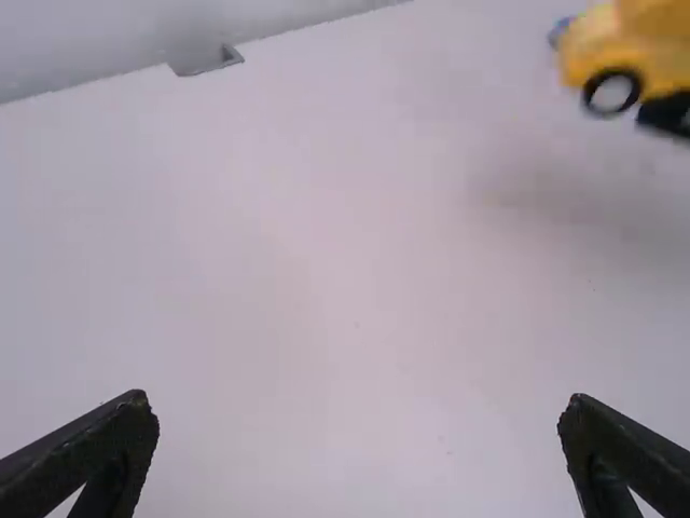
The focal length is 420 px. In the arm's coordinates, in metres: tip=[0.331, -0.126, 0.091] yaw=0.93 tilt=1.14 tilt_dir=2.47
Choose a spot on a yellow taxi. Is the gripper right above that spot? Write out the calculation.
Yellow taxi: at (623, 51)
Spot straight below the gripper: (336, 510)
Offset right in the image ≈ 0.134 m
Offset up in the image ≈ 0.180 m
Image right, in the arm's axes = (cos(yaw), sin(yaw)) = (cos(0.93), sin(0.93)) = (0.598, 0.802)
Image up, in the arm's axes = (-sin(yaw), cos(yaw)) = (-0.802, 0.598)
Move = offset right * image right + offset up * image up = 0.134 * (0.598, 0.802) + 0.180 * (-0.802, 0.598) = (-0.064, 0.215) m
Target = tip + move = (0.331, -0.126) + (-0.064, 0.215) = (0.267, 0.089) m
Length of the move = sqrt((-0.064)^2 + 0.215^2) = 0.224 m
Lined up (within 0.02 m)? 0.224 >= 0.02, so no
